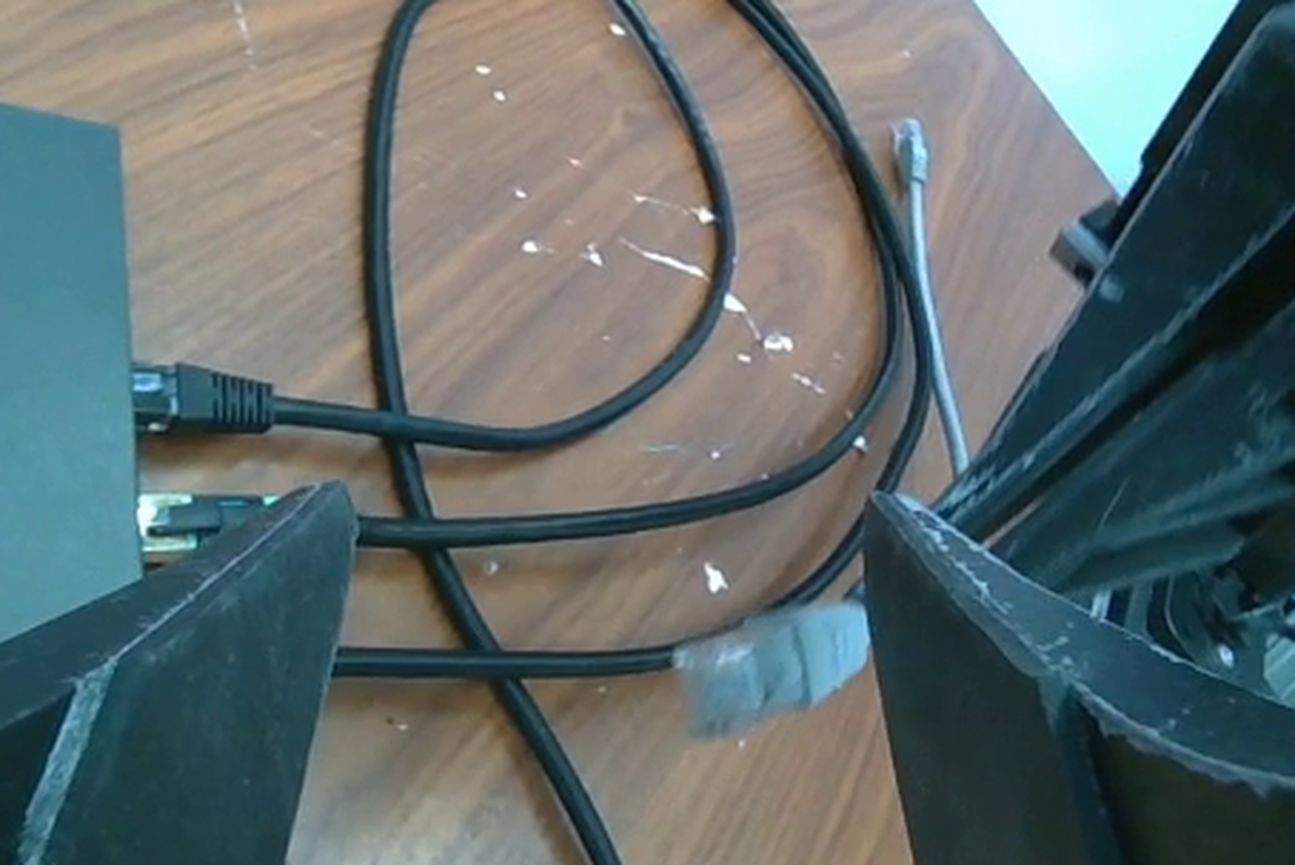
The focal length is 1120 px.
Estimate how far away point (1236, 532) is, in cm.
20.6
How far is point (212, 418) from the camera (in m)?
0.234
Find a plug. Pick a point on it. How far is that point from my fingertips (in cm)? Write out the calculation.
Where the fingertips would meet: pixel (604, 512), depth ~ 14.8 cm
Plug: pixel (777, 663), depth ~ 15.3 cm
Ahead = object depth - fingertip depth = 15.3 - 14.8 = 0.5 cm
Right of the fingertips ~ 2.4 cm
Down from the fingertips ~ 2.2 cm
Straight-line distance = sqrt(ahead**2 + right**2 + down**2) = sqrt(0.5**2 + 2.4**2 + 2.2**2) = 3.3 cm
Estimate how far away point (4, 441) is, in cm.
19.6
